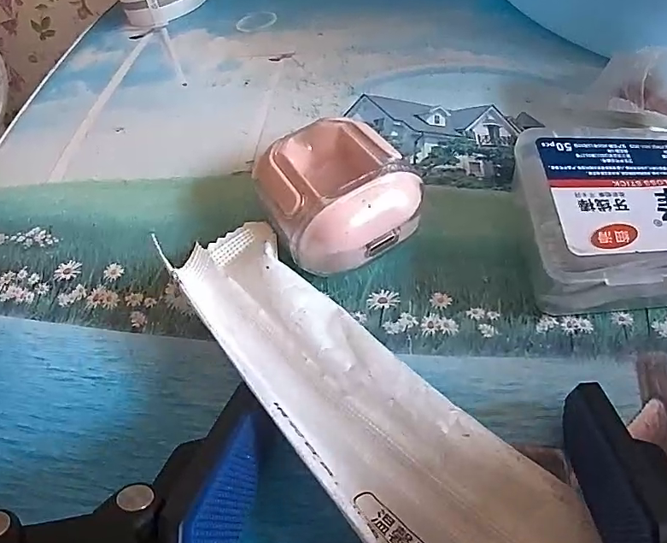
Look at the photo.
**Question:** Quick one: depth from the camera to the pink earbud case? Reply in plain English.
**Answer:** 13.1 centimeters, roughly.

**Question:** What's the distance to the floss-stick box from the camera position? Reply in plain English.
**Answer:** The floss-stick box sits about 11.8 centimeters away.

